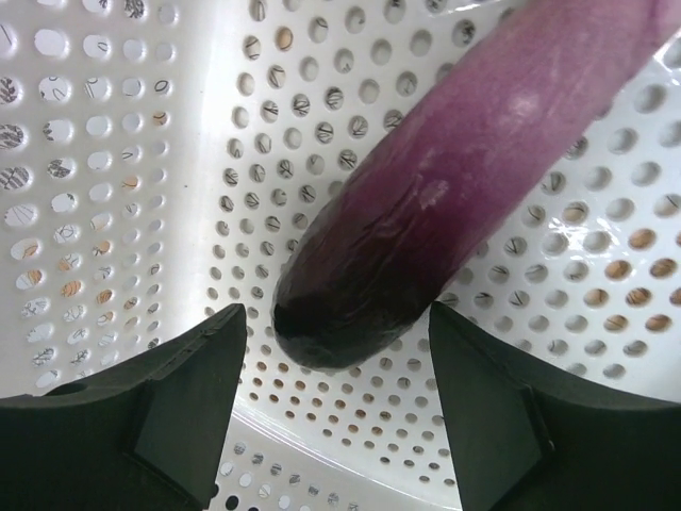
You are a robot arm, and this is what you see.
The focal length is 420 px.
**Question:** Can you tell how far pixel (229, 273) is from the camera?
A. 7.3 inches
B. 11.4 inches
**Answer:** A

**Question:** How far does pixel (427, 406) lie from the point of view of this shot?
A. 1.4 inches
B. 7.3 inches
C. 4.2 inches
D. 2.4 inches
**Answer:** B

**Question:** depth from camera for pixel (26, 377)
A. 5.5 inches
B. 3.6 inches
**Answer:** A

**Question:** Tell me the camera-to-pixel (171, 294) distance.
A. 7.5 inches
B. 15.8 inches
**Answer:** A

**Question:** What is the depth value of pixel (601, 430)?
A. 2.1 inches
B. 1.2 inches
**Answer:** A

